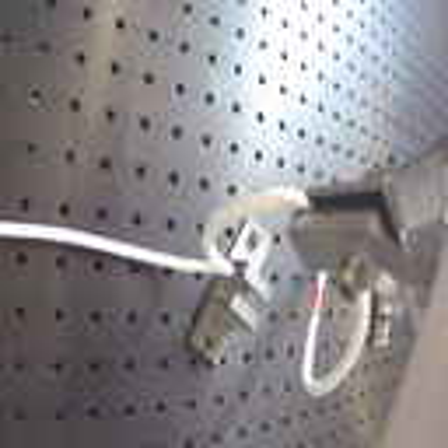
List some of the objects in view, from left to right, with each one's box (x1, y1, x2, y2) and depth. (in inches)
1. white cable: [0, 220, 217, 273]; 7.3 in
2. metal bracket: [189, 217, 273, 364]; 10.0 in
3. metal bracket: [371, 298, 396, 346]; 15.3 in

